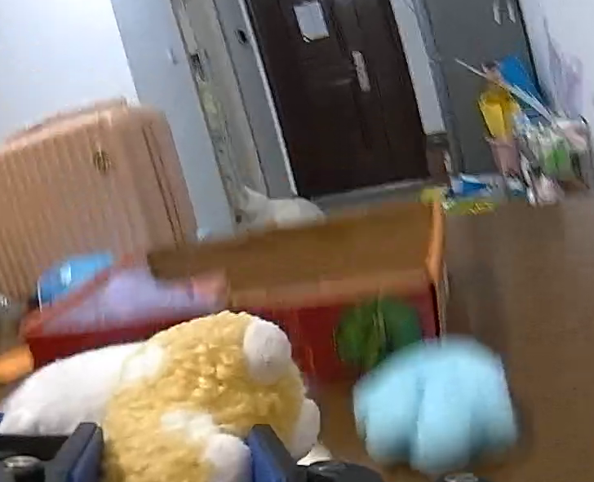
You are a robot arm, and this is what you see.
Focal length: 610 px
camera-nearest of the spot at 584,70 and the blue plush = the blue plush
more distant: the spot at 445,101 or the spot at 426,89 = the spot at 426,89
